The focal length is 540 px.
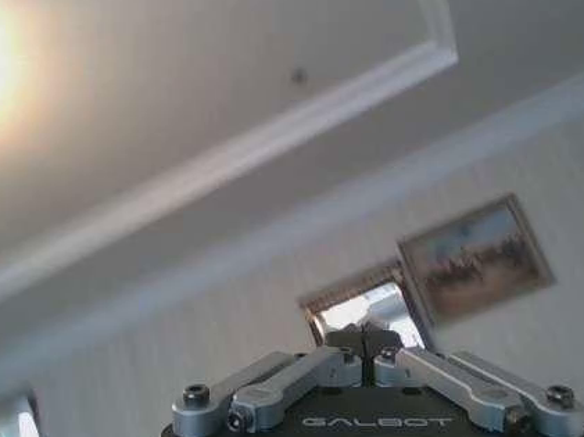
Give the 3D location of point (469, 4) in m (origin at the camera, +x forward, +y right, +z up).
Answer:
(2.271, 0.764, 0.922)

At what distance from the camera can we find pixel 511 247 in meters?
3.297

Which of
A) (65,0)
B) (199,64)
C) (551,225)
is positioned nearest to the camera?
(65,0)

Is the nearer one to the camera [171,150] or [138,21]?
[138,21]

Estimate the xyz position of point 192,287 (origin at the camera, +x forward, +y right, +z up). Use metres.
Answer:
(4.112, -0.736, -0.514)

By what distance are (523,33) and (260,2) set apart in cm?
141.3

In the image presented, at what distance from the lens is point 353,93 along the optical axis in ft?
9.156

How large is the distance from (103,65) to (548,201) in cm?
262.9

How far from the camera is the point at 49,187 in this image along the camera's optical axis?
2.794 metres

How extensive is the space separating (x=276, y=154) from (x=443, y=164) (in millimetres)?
1267

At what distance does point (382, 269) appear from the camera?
3.530 metres

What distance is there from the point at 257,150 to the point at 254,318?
1424 mm

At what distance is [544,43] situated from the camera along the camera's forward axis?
2.794 m

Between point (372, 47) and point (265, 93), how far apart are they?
1.816 feet

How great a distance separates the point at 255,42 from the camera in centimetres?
226.3

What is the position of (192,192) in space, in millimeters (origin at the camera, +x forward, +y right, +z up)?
(3049, -546, 148)

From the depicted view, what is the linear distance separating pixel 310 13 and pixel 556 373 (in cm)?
243.8

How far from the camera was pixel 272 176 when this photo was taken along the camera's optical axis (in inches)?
127.11

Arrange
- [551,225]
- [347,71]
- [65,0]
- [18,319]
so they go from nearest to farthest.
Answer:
[65,0], [347,71], [551,225], [18,319]

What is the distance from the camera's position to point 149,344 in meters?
4.148

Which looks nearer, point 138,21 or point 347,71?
point 138,21

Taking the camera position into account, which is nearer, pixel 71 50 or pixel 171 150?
pixel 71 50

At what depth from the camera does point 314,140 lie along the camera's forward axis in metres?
2.986
